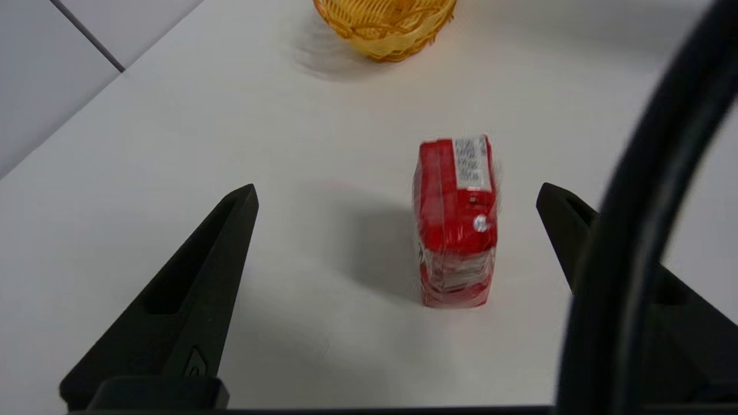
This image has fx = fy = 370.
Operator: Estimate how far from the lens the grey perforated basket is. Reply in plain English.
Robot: I can't find the grey perforated basket in this picture.
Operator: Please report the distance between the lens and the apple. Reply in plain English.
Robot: This photo doesn't show any apple.
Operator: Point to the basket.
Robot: (384, 25)
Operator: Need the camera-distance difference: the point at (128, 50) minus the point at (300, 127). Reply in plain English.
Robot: The gap is 0.081 metres.
